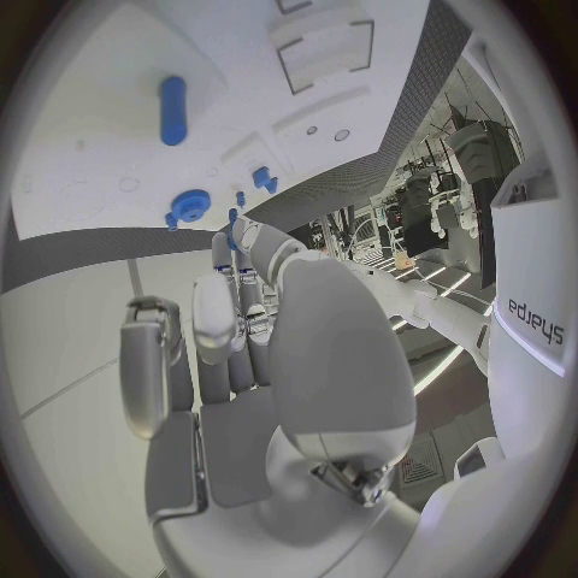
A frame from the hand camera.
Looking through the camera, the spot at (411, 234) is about 224.9 cm away.
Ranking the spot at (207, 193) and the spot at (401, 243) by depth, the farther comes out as the spot at (401, 243).
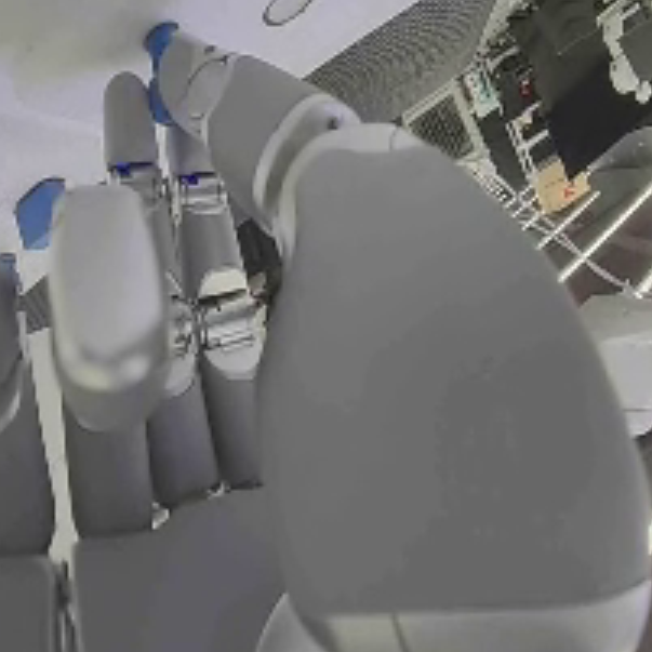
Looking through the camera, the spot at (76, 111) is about 11.9 cm away.
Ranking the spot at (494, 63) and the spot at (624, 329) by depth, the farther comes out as the spot at (494, 63).
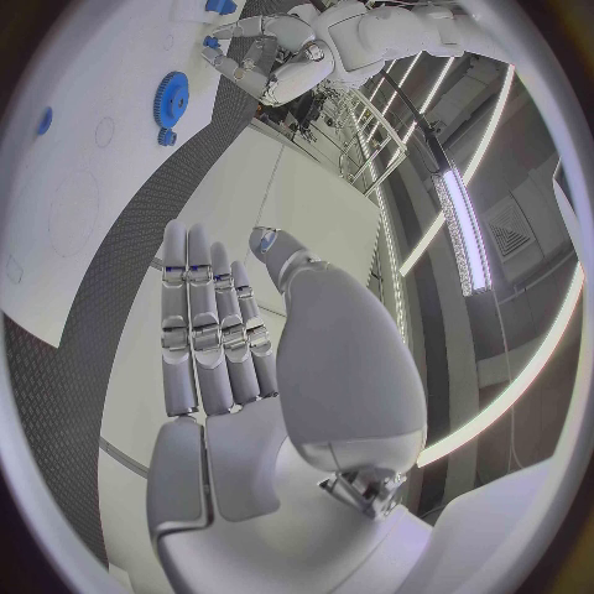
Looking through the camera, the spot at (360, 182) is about 241.5 cm away.
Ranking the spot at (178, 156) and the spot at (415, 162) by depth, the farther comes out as the spot at (415, 162).
